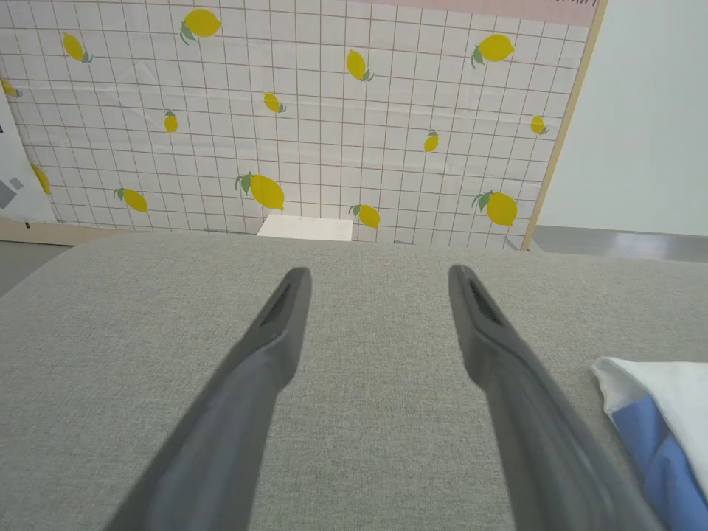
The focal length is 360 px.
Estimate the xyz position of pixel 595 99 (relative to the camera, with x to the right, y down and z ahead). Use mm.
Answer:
(643, -444, 920)

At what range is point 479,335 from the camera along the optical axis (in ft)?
0.318

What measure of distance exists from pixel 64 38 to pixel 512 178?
1031 mm

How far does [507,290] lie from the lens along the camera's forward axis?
0.347 meters

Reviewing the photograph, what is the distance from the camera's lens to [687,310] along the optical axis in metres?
0.330

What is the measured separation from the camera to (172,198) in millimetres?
937

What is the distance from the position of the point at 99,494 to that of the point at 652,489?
0.956ft

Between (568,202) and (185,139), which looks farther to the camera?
(568,202)

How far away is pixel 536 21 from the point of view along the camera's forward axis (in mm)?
684

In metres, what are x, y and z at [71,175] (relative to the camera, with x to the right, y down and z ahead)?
(-0.712, -0.228, 0.905)

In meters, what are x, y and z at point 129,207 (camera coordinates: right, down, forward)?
(-0.592, -0.153, 0.955)

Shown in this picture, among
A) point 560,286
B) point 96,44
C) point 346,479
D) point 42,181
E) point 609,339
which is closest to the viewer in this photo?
point 346,479

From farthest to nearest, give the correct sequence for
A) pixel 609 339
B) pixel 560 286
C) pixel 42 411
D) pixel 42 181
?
pixel 42 181
pixel 560 286
pixel 609 339
pixel 42 411

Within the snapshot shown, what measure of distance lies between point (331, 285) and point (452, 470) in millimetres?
190

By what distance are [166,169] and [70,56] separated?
0.951 feet

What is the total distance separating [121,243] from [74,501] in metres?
0.302

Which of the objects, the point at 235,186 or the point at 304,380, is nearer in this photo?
the point at 304,380

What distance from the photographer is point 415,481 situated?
19.7 cm

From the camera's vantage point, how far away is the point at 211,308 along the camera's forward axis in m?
0.312

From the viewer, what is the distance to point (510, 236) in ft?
3.134

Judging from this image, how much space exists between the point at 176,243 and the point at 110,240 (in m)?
0.080

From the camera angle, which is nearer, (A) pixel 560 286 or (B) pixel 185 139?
(A) pixel 560 286

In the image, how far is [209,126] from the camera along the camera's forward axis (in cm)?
82.4
